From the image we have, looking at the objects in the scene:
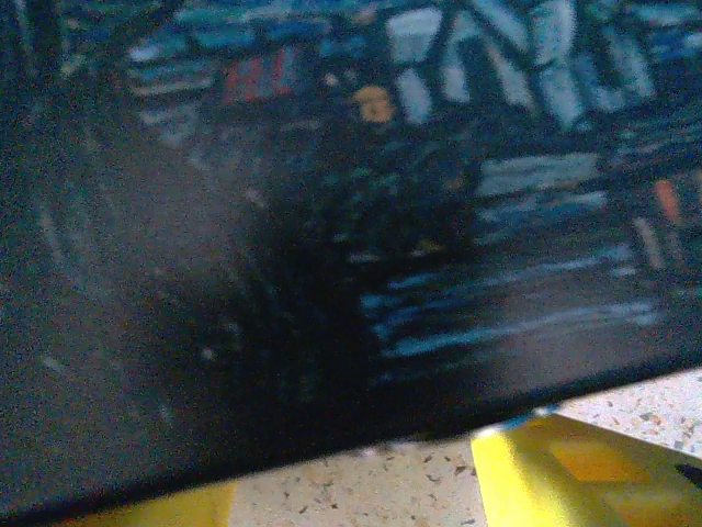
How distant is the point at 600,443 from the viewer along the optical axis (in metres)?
0.07

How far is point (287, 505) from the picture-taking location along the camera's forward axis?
10.9cm

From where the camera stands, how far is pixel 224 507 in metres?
0.08

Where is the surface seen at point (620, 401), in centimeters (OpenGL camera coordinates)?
(7.7, -3.9, -12.0)

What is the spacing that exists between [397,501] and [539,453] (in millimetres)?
59

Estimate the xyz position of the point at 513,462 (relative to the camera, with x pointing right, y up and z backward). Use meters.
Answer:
(0.027, -0.033, -0.070)

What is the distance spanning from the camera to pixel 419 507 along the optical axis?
0.367ft

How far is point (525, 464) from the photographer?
6.6 cm

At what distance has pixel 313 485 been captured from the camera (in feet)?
0.36

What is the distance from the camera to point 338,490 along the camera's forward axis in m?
0.11

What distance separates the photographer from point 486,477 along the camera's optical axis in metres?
0.09

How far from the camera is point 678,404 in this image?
4.79 inches

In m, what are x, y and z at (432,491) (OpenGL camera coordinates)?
(0.022, -0.061, -0.113)
